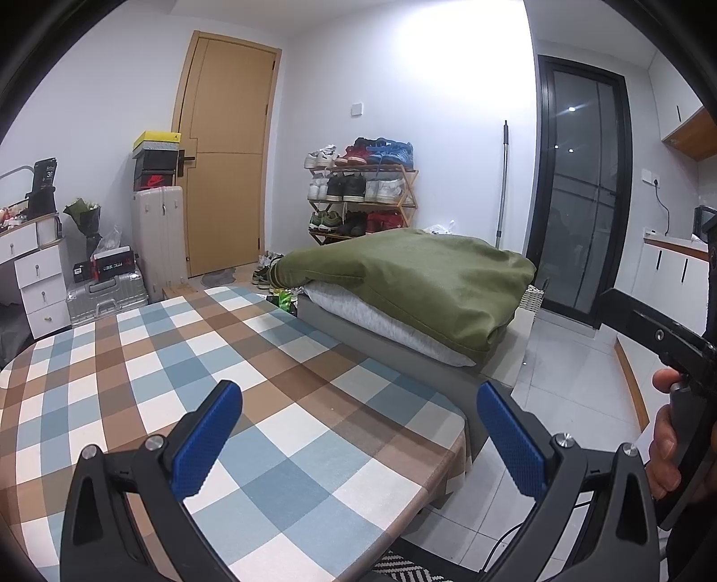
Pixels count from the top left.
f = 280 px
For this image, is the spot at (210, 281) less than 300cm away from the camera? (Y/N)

Y.

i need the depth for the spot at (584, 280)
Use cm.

It's 139.3cm away.

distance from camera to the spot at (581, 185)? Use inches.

Looks like 49.2in.

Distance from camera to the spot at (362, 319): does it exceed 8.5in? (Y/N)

Y.

